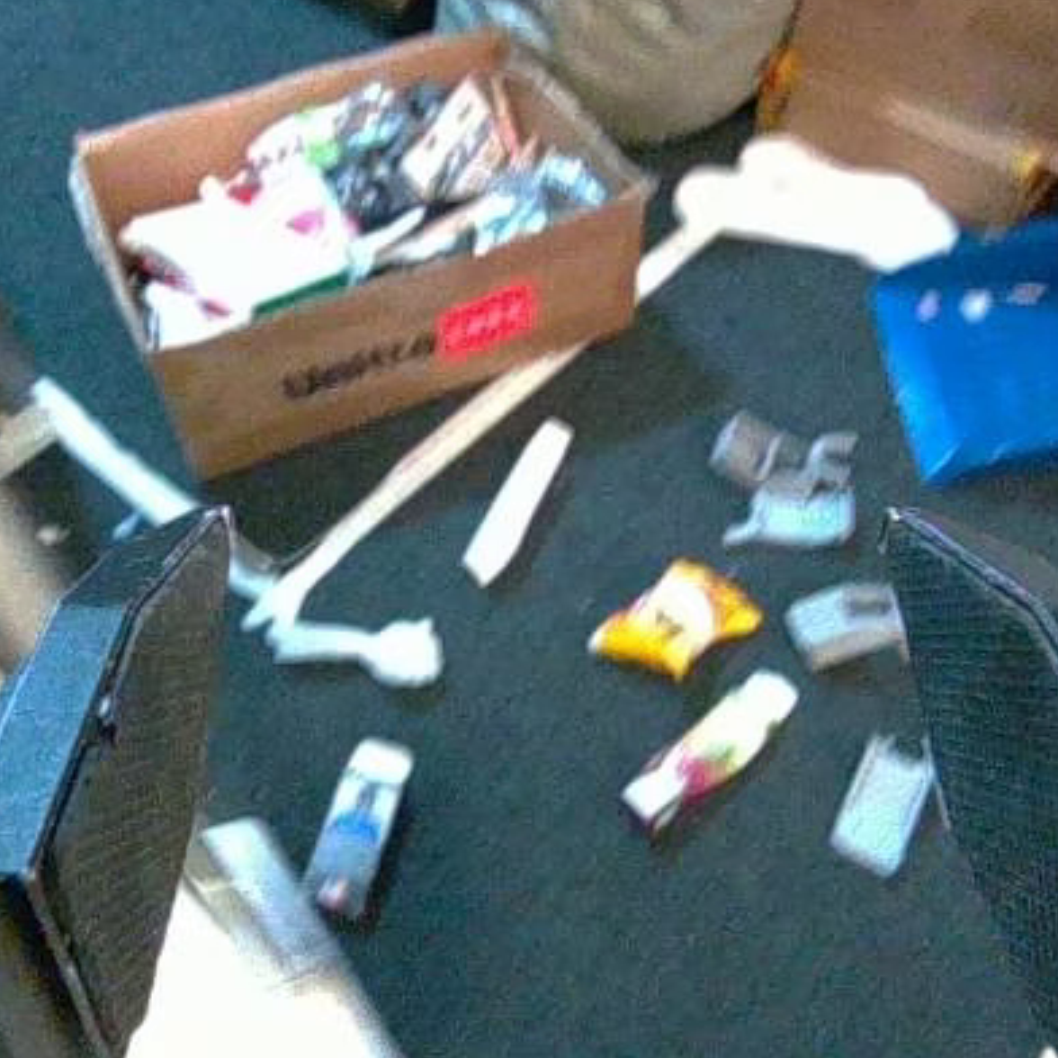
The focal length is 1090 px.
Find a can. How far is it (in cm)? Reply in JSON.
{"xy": [354, 829], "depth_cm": 80.5}
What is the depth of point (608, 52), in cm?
116.8
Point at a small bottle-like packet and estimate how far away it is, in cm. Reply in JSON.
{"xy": [708, 748], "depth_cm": 82.5}
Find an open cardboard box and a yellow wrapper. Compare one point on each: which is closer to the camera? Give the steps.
Open cardboard box: at (373, 322), depth ≈ 96.6 cm
Yellow wrapper: at (676, 619), depth ≈ 87.0 cm
Compare the depths: 87.0 < 96.6
Answer: yellow wrapper
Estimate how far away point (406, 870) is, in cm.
80.5
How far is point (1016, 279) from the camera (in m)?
1.113
